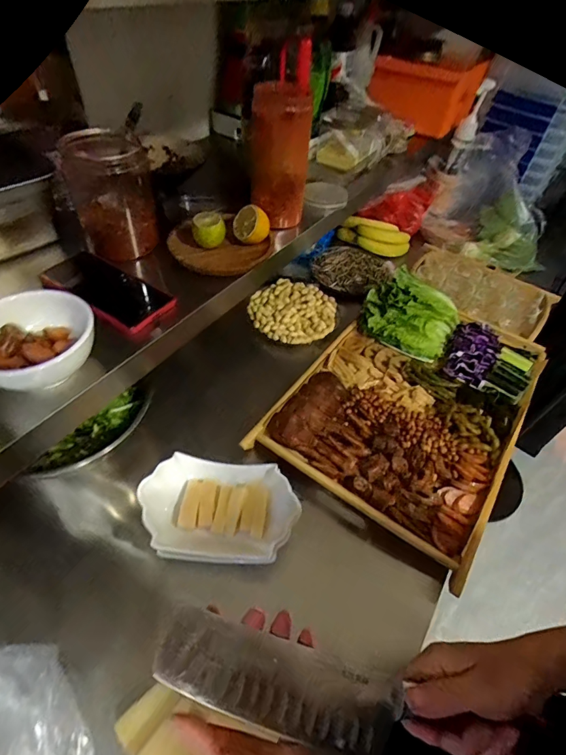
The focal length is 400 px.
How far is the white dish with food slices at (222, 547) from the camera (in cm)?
49.6
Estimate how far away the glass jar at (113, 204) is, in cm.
53.5
